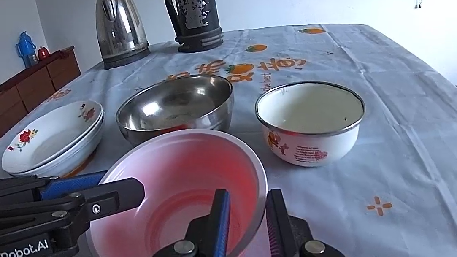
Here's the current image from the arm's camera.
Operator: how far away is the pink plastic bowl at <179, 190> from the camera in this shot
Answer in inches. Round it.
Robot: 7 in
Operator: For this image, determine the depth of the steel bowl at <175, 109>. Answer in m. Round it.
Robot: 0.30 m
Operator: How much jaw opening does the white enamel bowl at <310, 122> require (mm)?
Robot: 84 mm
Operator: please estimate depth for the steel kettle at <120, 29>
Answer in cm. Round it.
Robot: 67 cm
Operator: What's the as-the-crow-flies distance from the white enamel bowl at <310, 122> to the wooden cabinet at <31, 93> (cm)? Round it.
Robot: 237 cm
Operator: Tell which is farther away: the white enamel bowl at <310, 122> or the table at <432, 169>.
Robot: The white enamel bowl
